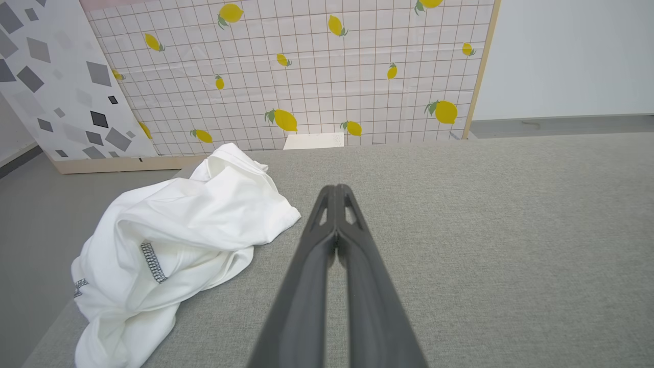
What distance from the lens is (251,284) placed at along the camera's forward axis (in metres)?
0.236

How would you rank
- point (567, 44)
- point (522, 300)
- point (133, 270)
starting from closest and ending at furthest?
point (133, 270) < point (522, 300) < point (567, 44)

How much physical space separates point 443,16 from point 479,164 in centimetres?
57.6

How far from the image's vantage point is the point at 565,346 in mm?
171

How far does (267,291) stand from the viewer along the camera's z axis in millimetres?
227

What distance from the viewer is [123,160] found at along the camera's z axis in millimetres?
1032

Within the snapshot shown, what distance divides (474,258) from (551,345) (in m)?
0.081

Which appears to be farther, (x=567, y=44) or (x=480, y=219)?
(x=567, y=44)

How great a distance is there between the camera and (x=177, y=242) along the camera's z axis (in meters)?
0.200

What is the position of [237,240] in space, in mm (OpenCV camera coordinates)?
(-86, 64, 244)

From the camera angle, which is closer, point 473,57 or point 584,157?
point 584,157

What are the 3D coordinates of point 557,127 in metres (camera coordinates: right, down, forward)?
(1.038, -0.214, 1.063)

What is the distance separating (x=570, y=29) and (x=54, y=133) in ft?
6.592

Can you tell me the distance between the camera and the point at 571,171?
1.064 ft

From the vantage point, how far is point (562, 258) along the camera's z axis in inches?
8.78

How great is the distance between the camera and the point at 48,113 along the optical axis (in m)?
0.896

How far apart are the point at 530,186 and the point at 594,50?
1.065 metres
